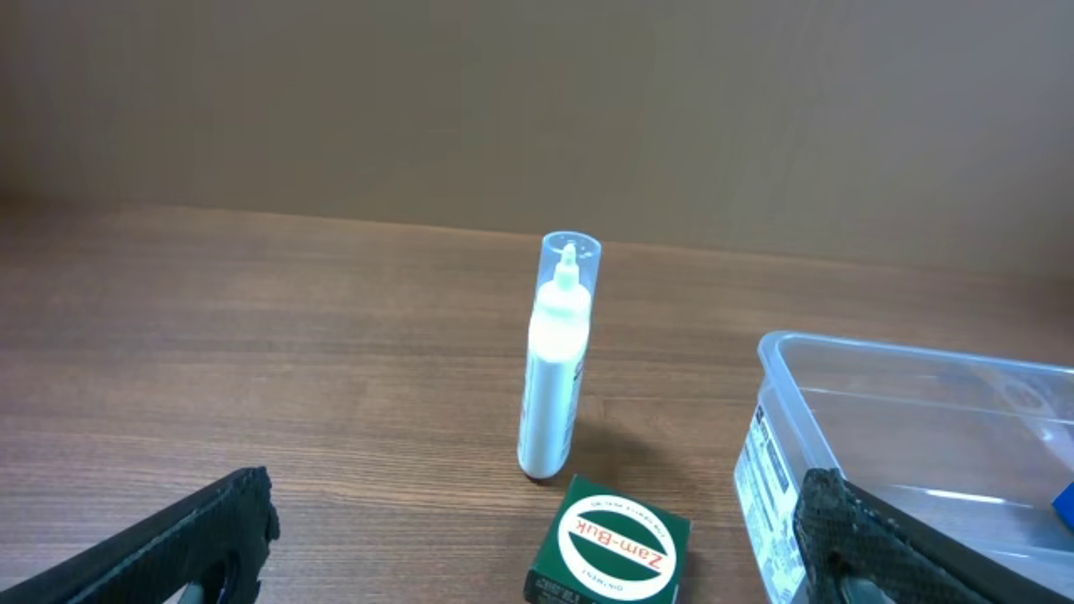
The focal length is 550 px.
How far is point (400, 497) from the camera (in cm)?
29.9
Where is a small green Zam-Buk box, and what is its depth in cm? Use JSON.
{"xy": [613, 547], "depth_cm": 25.6}
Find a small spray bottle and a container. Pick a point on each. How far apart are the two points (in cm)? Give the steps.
Small spray bottle: at (568, 267), depth ≈ 27.0 cm
Container: at (942, 426), depth ≈ 31.1 cm
Gap across the image ≈ 23.6 cm
Depth gap = 31.1 - 27.0 = 4.1 cm
Total distance = sqrt(gap across the image^2 + depth gap^2) = sqrt(23.6^2 + 4.1^2) = 24.0 cm
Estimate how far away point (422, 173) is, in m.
0.595
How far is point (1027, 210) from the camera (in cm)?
63.0
